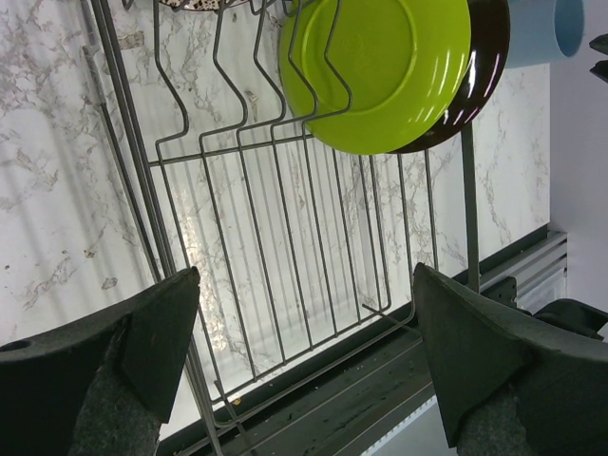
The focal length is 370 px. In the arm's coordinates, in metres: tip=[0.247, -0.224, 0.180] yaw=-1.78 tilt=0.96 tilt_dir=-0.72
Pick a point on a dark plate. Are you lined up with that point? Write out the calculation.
Dark plate: at (490, 23)
Going straight down, the gripper lands at: (182, 238)
Offset right in the image ≈ 0.169 m
Offset up in the image ≈ 0.150 m
Image right, in the arm's axes = (cos(yaw), sin(yaw)) = (cos(-1.78), sin(-1.78)) = (-0.208, -0.978)
Image up, in the arm's axes = (-sin(yaw), cos(yaw)) = (0.978, -0.208)
Move = offset right × image right + offset up × image up = 0.169 × (-0.208, -0.978) + 0.150 × (0.978, -0.208) = (0.112, -0.196) m
New position = tip + move = (0.247, -0.224) + (0.112, -0.196) = (0.359, -0.420) m
Distance to move = √(0.112² + (-0.196)²) = 0.226 m
Lined up (within 0.02 m)? 0.226 ≥ 0.02, so no
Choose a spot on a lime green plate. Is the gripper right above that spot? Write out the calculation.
Lime green plate: at (400, 51)
Going straight down, the gripper lands at: (182, 238)
Offset right in the image ≈ 0.117 m
Offset up in the image ≈ 0.130 m
Image right, in the arm's axes = (cos(yaw), sin(yaw)) = (cos(-1.78), sin(-1.78)) = (-0.208, -0.978)
Image up, in the arm's axes = (-sin(yaw), cos(yaw)) = (0.978, -0.208)
Move = offset right × image right + offset up × image up = 0.117 × (-0.208, -0.978) + 0.130 × (0.978, -0.208) = (0.103, -0.141) m
New position = tip + move = (0.247, -0.224) + (0.103, -0.141) = (0.350, -0.365) m
Distance to move = √(0.103² + (-0.141)²) = 0.175 m
Lined up (within 0.02 m)? 0.175 ≥ 0.02, so no
